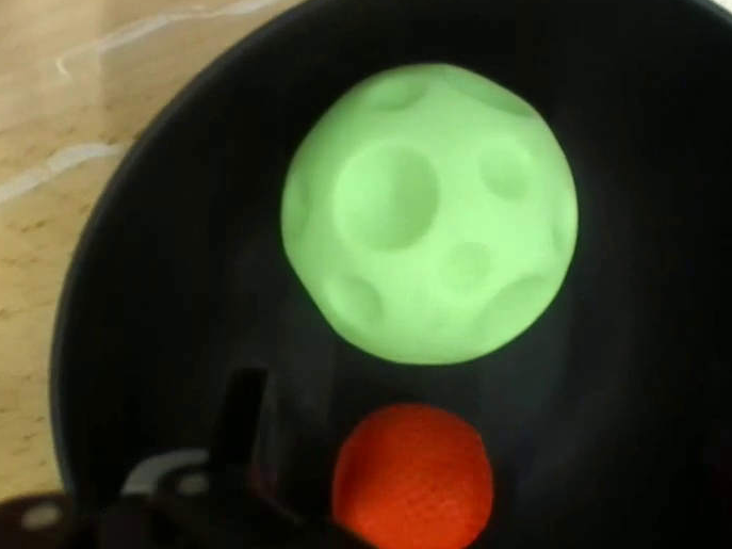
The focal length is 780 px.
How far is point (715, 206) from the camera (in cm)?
18.7
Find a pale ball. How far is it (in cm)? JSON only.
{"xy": [432, 215], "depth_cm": 14.7}
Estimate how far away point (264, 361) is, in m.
0.212
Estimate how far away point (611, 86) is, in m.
0.171
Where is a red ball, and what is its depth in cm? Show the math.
Location: (412, 488)
Edges: (347, 438), (486, 526)
Apparent span = √((486 - 347)² + (526 - 438)²) = 165 px
Real span ≈ 4.3 cm
Distance from the camera = focal length · real span / apparent span = 780 · 4.3 / 165 = 20.3 cm
